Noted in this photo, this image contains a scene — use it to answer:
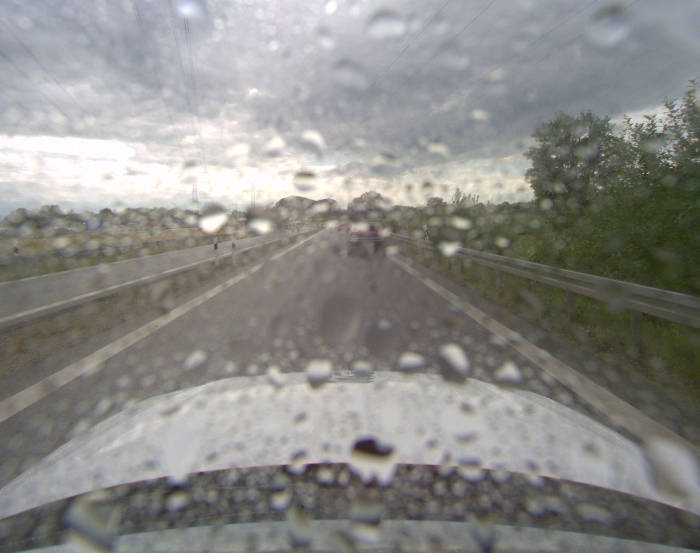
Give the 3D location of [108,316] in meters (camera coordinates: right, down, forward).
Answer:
(-4.31, 0.68, 7.16)

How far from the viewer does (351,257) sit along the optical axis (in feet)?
55.5

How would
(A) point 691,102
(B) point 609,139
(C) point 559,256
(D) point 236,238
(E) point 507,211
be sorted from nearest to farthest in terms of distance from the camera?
(A) point 691,102 < (B) point 609,139 < (C) point 559,256 < (D) point 236,238 < (E) point 507,211

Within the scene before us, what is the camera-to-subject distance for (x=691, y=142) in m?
5.96

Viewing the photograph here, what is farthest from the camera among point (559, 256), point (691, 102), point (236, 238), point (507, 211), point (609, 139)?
point (507, 211)

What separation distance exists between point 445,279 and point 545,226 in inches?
111

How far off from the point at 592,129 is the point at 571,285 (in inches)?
3339

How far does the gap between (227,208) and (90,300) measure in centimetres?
697

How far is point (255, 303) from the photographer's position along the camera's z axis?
306 inches

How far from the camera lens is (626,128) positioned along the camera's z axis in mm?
7175

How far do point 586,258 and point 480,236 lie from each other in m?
7.83

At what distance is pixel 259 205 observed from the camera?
15.0m

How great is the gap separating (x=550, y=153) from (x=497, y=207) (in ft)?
232

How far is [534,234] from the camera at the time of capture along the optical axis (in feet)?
35.3

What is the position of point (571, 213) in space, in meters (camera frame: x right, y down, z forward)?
(5.31, -1.53, 9.74)

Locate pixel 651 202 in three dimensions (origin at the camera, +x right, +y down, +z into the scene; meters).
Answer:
(4.96, -1.22, 6.70)

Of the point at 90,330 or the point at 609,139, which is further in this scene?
the point at 609,139

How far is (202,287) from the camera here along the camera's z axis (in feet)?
31.2

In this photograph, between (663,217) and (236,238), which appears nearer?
(663,217)

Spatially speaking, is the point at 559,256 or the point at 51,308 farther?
the point at 559,256

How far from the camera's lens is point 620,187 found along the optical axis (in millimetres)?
7678

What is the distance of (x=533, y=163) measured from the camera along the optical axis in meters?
78.4

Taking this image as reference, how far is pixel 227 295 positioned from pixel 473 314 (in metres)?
4.97
